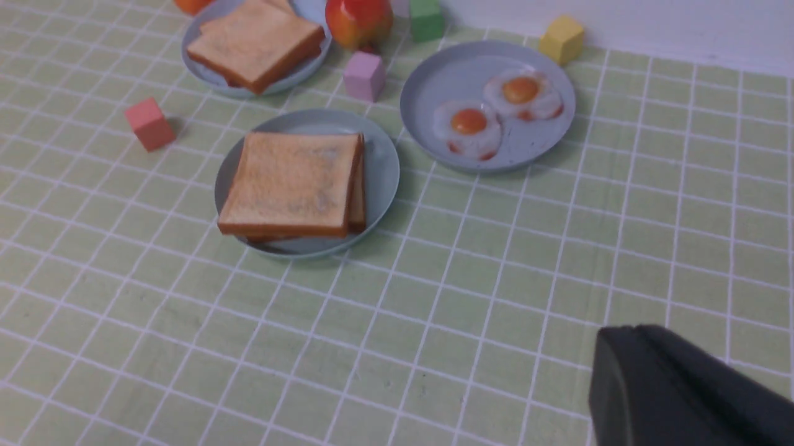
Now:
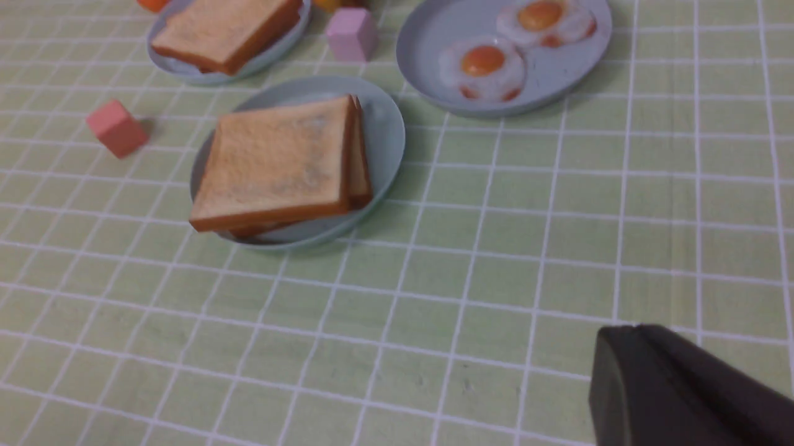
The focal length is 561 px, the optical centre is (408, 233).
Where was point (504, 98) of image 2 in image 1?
[481, 157]
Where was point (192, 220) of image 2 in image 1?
[220, 224]
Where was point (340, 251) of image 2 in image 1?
[334, 267]
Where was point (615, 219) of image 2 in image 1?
[551, 274]
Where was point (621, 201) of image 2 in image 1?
[558, 261]
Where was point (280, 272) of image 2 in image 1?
[283, 278]
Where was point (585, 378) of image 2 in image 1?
[513, 395]
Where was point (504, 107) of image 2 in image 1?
[480, 167]
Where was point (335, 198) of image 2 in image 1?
[339, 224]
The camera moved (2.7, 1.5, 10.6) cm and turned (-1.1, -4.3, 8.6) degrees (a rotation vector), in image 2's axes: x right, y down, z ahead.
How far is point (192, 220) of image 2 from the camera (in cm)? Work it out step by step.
Match in image 1: (220, 224)
Lens distortion: small
Corrected for the turn = (220, 224) rotated by (1.1, 4.3, -8.6) degrees = (266, 238)
Disparity in x = 266 - 192 = 74 px
Pixels from centre = 266 - 408 = -142 px
Depth = (focal length * move right - pixels from centre * move ahead) / disparity = (561 * 2.7 - (-142) * 10.6) / 74 = (1514.7 - (-1505.2)) / 74 = 3019.9 / 74 = 40.8 cm
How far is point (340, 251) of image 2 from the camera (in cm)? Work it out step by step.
Match in image 1: (334, 267)
Lens distortion: small
Corrected for the turn = (334, 267) rotated by (1.1, 4.3, -8.6) degrees = (381, 264)
Disparity in x = 381 - 340 = 41 px
Pixels from centre = 381 - 408 = -27 px
Depth = (focal length * move right - pixels from centre * move ahead) / disparity = (561 * 2.7 - (-27) * 10.6) / 41 = (1514.7 - (-286.2)) / 41 = 1800.9 / 41 = 43.9 cm
